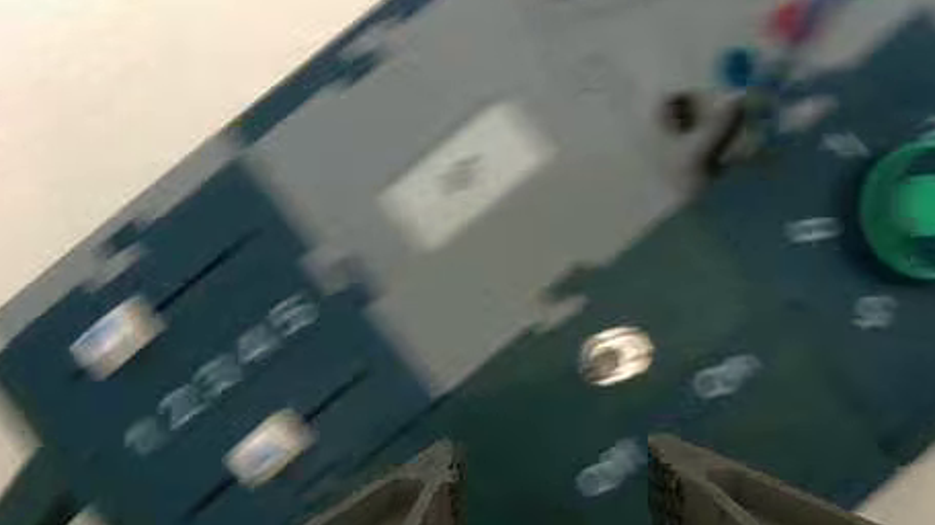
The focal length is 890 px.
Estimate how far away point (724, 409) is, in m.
0.278
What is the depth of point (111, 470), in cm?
27.6
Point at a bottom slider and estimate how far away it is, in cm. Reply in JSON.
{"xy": [269, 446], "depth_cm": 27.0}
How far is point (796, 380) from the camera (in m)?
0.278
